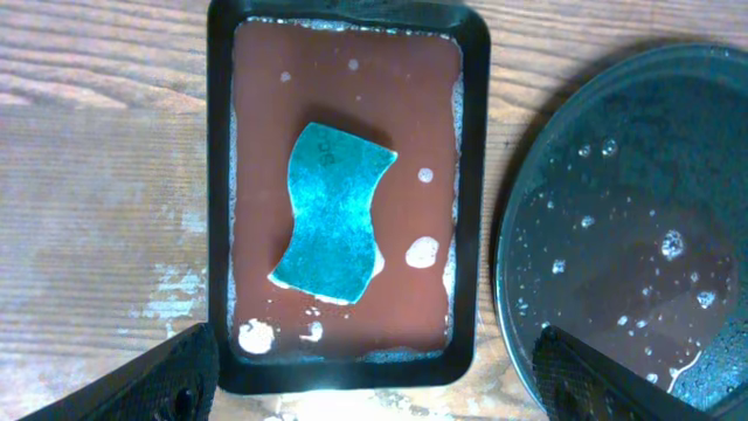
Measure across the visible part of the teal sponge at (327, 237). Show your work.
Physical size ~ 11.6 cm
Edge pixels: (315, 297), (348, 133)
Apparent size = sqrt((348 - 315)**2 + (297 - 133)**2) = 167 px
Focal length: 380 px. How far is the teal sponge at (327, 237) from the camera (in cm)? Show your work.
Depth = focal length * physical size / apparent size = 380 * 11.6 / 167 = 26.4 cm
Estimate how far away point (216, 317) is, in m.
0.273
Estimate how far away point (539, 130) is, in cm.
31.3
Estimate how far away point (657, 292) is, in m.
0.334
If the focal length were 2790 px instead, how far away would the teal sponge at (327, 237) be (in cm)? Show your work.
Depth = focal length * physical size / apparent size = 2790 * 11.6 / 167 = 193.8 cm
